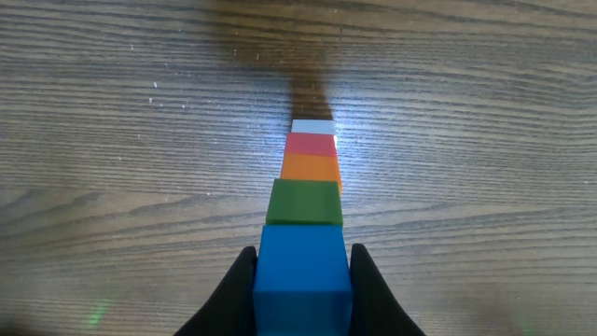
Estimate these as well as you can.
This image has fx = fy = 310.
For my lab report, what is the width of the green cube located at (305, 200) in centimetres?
The width of the green cube located at (305, 200) is 2.4 cm.

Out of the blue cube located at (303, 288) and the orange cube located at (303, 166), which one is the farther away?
Looking at the blue cube located at (303, 288) and the orange cube located at (303, 166), the one further back is the orange cube.

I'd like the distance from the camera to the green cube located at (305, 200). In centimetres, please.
In this image, the depth of the green cube located at (305, 200) is roughly 10.6 cm.

